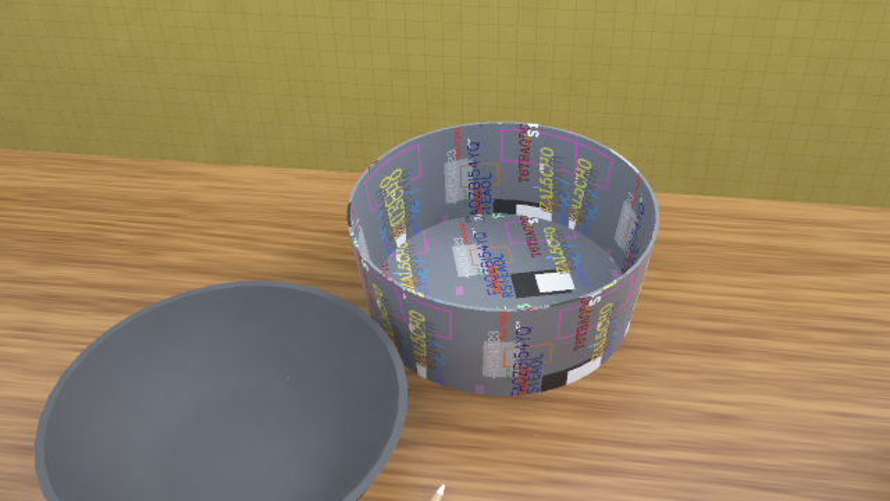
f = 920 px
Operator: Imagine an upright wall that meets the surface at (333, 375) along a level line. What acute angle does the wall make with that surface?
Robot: 48°
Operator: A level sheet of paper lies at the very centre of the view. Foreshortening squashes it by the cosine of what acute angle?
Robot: 50°
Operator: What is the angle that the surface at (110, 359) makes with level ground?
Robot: 61°
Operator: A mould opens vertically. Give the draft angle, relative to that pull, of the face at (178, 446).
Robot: 90°
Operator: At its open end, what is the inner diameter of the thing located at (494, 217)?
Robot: 121 millimeters
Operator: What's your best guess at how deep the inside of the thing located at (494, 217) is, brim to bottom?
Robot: 47 millimeters
